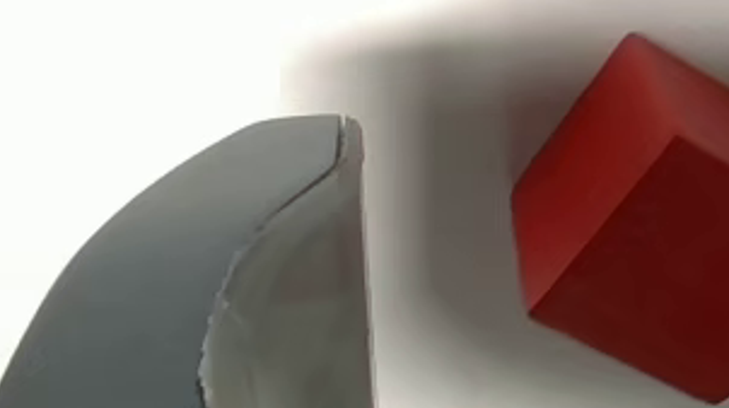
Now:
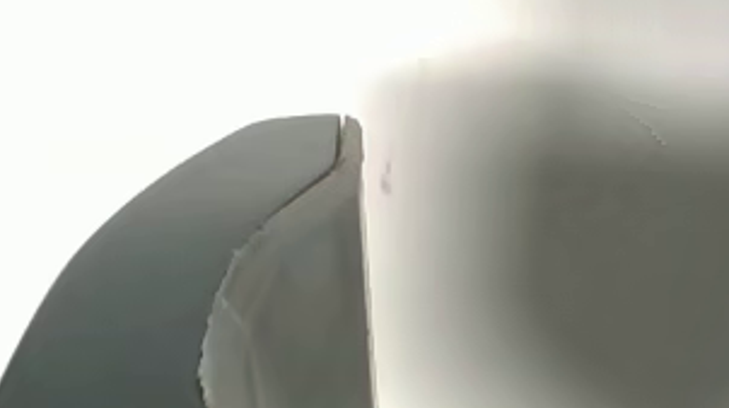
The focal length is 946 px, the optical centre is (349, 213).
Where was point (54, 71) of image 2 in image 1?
out of view
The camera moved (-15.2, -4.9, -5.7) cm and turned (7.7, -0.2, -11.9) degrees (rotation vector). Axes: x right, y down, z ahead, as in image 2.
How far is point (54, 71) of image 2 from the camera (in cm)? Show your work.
In image 1: out of view, so can't triangulate
Estimated depth ≈ 24.4 cm
